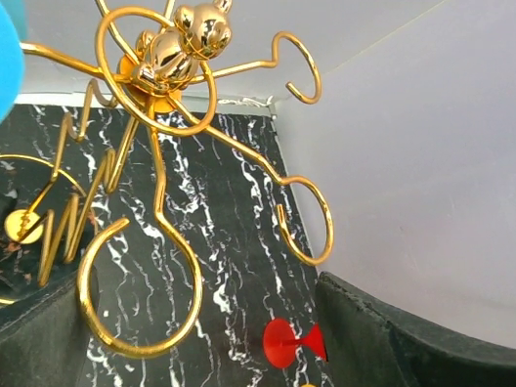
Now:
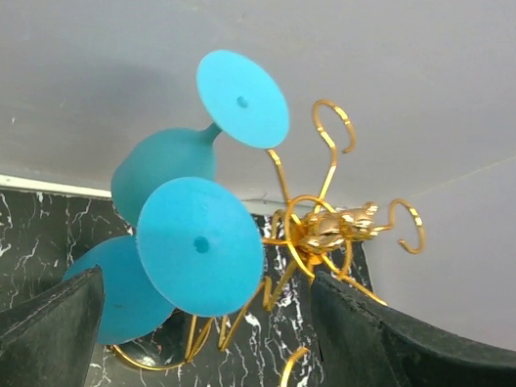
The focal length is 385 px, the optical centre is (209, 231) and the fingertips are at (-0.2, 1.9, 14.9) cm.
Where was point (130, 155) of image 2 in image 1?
out of view
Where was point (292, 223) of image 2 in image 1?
[119, 50]
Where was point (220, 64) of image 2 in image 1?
out of view
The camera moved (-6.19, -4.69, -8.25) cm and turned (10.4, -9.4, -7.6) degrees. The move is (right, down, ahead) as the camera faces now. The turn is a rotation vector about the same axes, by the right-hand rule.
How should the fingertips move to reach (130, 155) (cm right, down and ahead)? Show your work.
In image 1: out of view, so can't triangulate
Depth ≈ 34.3 cm
Right of the camera = (x - centre x) · depth / focal length = (130 - 209) · 34.3 / 385 = -7.0 cm
Down from the camera = (y - centre y) · depth / focal length = (155 - 231) · 34.3 / 385 = -6.8 cm
From the fingertips = (right, down, depth) - fingertips = (-7.0, -6.8, 34.3) - (-0.2, 1.9, 14.9) = (-6.8, -8.7, 19.4) cm
Is that point where the fingertips would close? no
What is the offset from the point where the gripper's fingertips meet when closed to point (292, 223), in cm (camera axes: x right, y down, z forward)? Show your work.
In image 1: (119, 50)
Lens distortion: small
With the camera's turn undone = (119, 50) rotated by (-10.4, 9.4, 7.6) degrees = (205, 127)
Disparity in y = 127 - 223 = -96 px
Pixels from centre = 127 - 231 = -104 px
Depth = (focal length · move down - pixels from centre · move ahead) / disparity = (385 · (-4.69) - (-104) · (-8.25)) / (-96) = (-1805.65 - 858) / (-96) = -2663.65 / (-96) = 27.7 cm
Right of the camera = (x - centre x) · depth / focal length = (292 - 209) · 27.7 / 385 = 6.0 cm
Down from the camera = (y - centre y) · depth / focal length = (223 - 231) · 27.7 / 385 = -0.6 cm
From the fingertips = (right, down, depth) - fingertips = (6.0, -0.6, 27.7) - (-0.2, 1.9, 14.9) = (6.2, -2.5, 12.8) cm
Is that point where the fingertips would close? no
